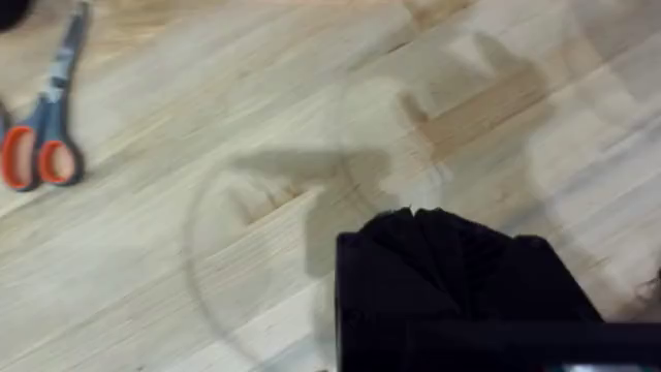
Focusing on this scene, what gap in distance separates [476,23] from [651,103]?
0.770ft

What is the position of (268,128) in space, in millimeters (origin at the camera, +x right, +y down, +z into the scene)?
(-66, -68, 419)

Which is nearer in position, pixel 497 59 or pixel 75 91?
pixel 75 91

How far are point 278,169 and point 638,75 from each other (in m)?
0.446

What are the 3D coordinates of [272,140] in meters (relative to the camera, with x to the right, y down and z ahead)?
(-0.062, -0.055, 0.419)

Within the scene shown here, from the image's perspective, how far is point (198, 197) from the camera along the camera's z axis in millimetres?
413

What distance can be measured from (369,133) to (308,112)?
0.073m

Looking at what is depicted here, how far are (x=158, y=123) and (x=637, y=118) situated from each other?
0.558m

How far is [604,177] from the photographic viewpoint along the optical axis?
44.7cm

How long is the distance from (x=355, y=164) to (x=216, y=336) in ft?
0.799

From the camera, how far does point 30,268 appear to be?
0.400 meters

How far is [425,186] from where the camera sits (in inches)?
16.96

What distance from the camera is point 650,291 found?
1.468 ft

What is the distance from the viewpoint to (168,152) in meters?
0.411

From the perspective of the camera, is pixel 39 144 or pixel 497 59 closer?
pixel 39 144

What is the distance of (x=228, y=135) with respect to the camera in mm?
416

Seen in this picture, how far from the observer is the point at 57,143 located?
0.392 meters

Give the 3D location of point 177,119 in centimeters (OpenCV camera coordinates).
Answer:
(-16.5, -7.7, 41.2)

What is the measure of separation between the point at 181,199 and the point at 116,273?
0.342ft

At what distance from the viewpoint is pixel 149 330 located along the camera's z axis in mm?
407
